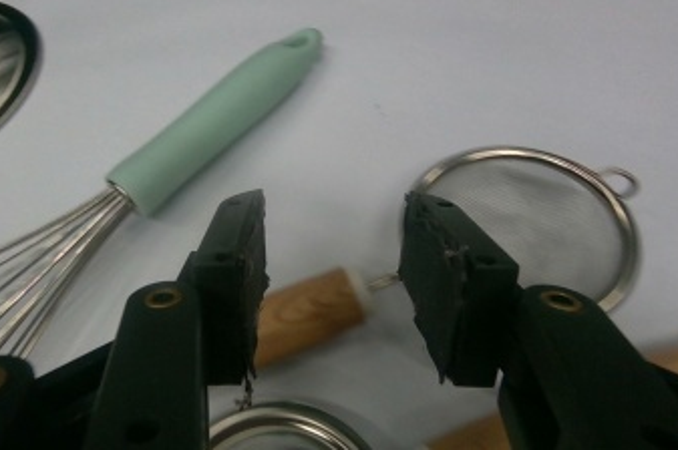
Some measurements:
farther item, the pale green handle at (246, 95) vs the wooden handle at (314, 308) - The pale green handle.
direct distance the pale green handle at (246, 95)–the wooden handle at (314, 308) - 105 mm.
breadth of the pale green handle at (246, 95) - 23 mm.
